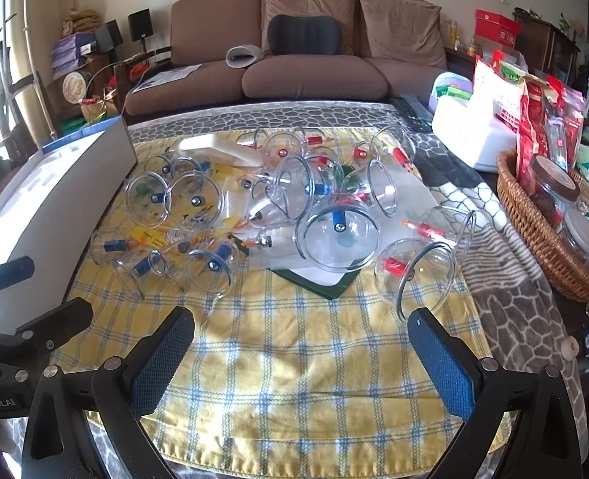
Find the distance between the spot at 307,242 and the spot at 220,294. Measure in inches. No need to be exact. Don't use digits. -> four inches
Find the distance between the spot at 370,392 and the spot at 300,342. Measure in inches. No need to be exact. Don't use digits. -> three inches
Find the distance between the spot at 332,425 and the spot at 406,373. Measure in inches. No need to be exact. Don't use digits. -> three inches
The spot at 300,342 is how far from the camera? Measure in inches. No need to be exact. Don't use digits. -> eight inches
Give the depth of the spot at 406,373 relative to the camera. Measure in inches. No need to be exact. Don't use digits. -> seven inches
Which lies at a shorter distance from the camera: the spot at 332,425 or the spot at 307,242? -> the spot at 332,425
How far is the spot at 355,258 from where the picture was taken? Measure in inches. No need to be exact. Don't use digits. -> ten inches
